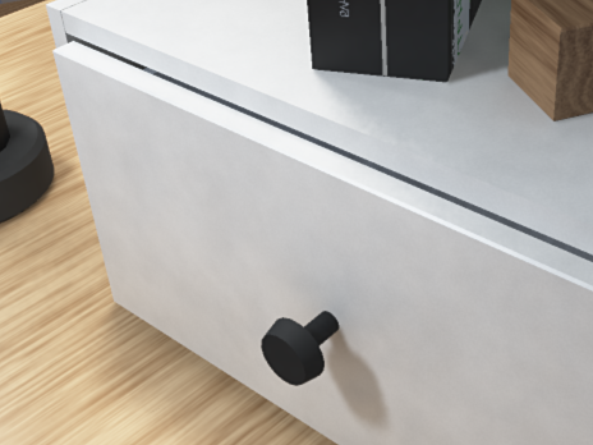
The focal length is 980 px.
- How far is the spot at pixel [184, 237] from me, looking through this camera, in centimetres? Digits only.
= 45.3
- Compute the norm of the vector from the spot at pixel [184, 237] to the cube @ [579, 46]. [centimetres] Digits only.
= 20.5
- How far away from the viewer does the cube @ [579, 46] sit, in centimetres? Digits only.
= 32.8
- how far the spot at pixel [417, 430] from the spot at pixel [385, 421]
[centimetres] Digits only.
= 1.8
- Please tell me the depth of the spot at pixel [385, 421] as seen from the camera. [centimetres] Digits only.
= 41.1
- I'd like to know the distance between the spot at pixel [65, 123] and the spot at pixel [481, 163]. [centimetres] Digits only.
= 46.6
